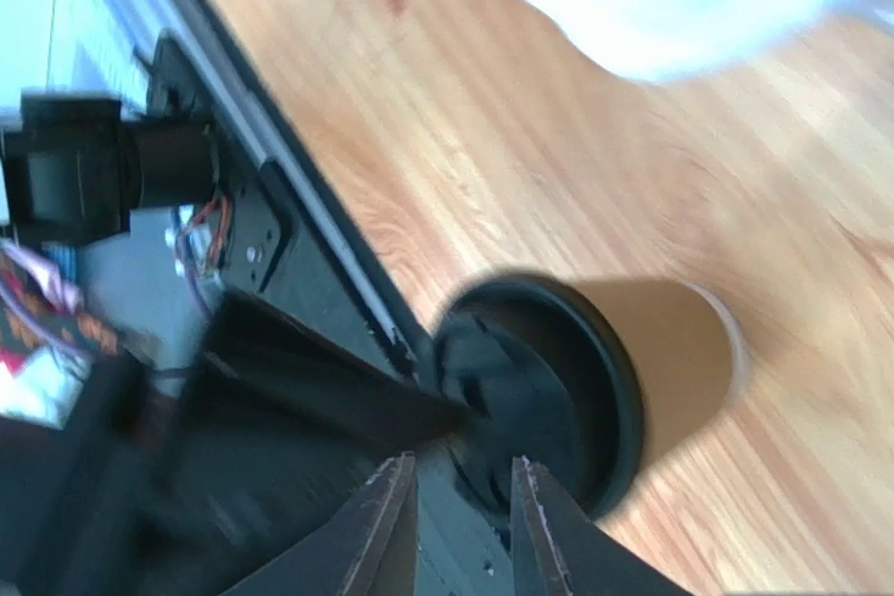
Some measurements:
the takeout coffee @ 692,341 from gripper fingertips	144 millimetres
